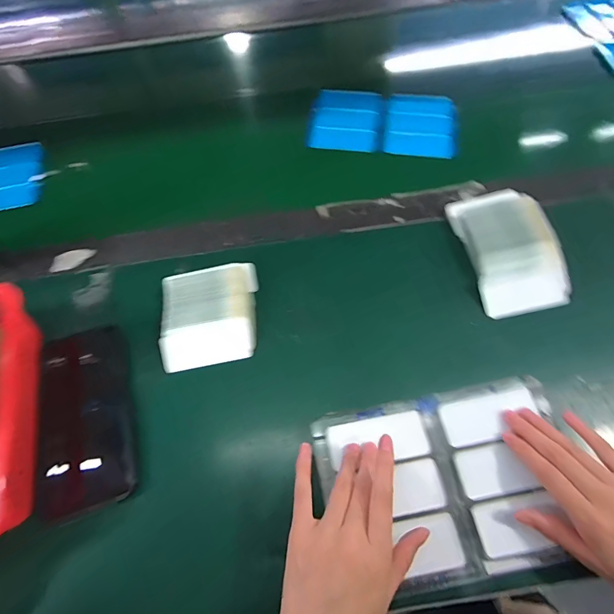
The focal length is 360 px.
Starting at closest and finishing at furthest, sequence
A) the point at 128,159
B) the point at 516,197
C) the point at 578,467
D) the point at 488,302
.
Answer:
the point at 578,467, the point at 488,302, the point at 516,197, the point at 128,159

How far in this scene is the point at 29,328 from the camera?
0.36m

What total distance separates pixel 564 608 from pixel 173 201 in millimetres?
732

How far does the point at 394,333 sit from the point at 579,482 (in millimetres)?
187

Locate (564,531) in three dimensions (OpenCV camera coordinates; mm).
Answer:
(184, 160, 260)

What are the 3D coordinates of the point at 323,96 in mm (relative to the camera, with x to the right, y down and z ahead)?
(25, -316, 547)

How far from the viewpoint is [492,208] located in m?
0.41

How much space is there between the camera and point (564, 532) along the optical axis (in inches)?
10.22

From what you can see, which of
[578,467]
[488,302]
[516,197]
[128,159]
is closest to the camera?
[578,467]

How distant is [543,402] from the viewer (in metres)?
0.32

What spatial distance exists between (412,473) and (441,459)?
0.091 feet

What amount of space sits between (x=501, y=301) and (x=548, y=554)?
0.22m

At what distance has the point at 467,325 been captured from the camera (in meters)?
0.37

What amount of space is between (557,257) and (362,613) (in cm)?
36.1

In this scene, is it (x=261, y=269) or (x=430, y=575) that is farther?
(x=261, y=269)

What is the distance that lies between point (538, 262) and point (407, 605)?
33.1 centimetres

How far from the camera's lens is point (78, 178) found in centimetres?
47.7

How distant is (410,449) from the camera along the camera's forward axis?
30.8cm

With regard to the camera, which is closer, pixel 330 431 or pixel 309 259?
pixel 330 431

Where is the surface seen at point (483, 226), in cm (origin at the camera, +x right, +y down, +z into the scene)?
(19.1, -8.7, 39.4)

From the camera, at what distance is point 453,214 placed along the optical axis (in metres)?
0.41

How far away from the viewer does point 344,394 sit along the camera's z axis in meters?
0.37

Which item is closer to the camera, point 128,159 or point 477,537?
point 477,537
